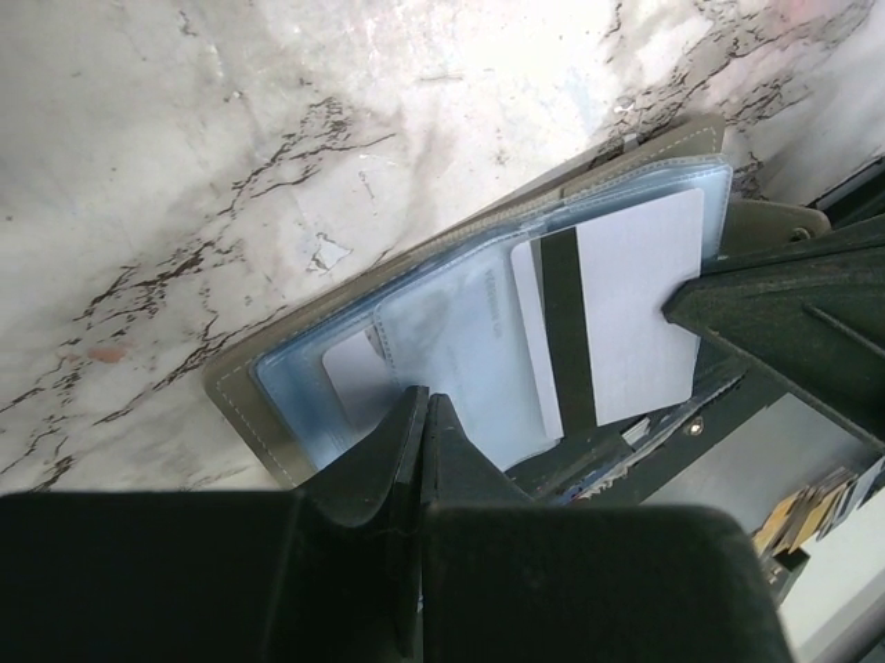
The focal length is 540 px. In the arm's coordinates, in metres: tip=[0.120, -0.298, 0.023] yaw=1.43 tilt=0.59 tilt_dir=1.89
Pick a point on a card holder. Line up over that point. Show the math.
Card holder: at (447, 321)
Spot straight below the gripper: (400, 379)
Offset right in the image ≈ 0.011 m
Offset up in the image ≈ 0.022 m
Image right, in the arm's axes = (cos(yaw), sin(yaw)) = (cos(1.43), sin(1.43)) = (0.140, 0.990)
Image up, in the arm's axes = (-sin(yaw), cos(yaw)) = (-0.990, 0.140)
Move = offset right * image right + offset up * image up = 0.011 * (0.140, 0.990) + 0.022 * (-0.990, 0.140) = (-0.020, 0.014) m
Goal = tip + move = (0.120, -0.298) + (-0.020, 0.014) = (0.100, -0.284) m
Length of the move = sqrt((-0.020)^2 + 0.014^2) = 0.024 m
Lined up already (within 0.02 m)? 0.024 >= 0.02, so no
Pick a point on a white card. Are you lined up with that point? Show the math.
White card: at (640, 252)
Spot straight below the gripper: (400, 379)
Offset right in the image ≈ 0.067 m
Offset up in the image ≈ 0.034 m
Image right, in the arm's axes = (cos(yaw), sin(yaw)) = (cos(1.43), sin(1.43)) = (0.140, 0.990)
Image up, in the arm's axes = (-sin(yaw), cos(yaw)) = (-0.990, 0.140)
Move = offset right * image right + offset up * image up = 0.067 * (0.140, 0.990) + 0.034 * (-0.990, 0.140) = (-0.024, 0.071) m
Goal = tip + move = (0.120, -0.298) + (-0.024, 0.071) = (0.096, -0.227) m
Length of the move = sqrt((-0.024)^2 + 0.071^2) = 0.075 m
Lined up (within 0.02 m)? 0.075 >= 0.02, so no
